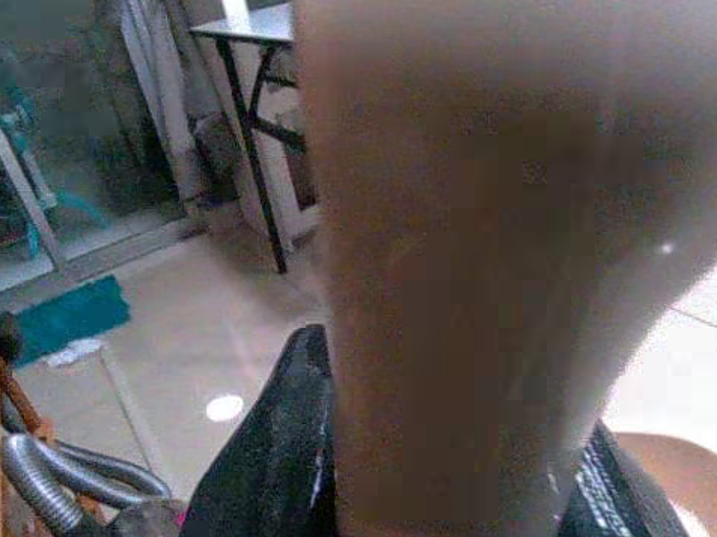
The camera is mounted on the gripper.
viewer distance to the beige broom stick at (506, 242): 5.0 centimeters.
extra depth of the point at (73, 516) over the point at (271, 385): 56.0 centimeters.
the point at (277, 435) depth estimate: 6.3 centimeters.
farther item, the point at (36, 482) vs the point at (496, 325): The point at (36, 482).
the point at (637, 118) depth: 4.5 centimeters.
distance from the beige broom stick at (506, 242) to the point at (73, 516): 71.5 centimeters.
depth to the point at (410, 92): 4.7 centimeters.
